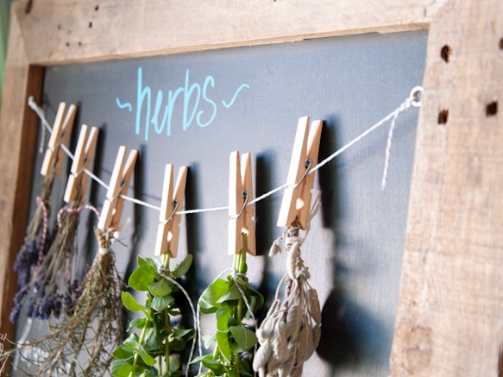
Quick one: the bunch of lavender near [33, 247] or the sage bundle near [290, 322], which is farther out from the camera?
the bunch of lavender
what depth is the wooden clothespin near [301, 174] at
621 millimeters
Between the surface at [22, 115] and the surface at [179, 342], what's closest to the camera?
the surface at [179, 342]
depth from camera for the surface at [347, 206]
615 millimeters
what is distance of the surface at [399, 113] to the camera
591 millimeters
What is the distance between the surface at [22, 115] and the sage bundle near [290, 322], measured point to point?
373 millimeters
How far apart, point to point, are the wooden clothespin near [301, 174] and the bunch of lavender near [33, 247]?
304 millimeters
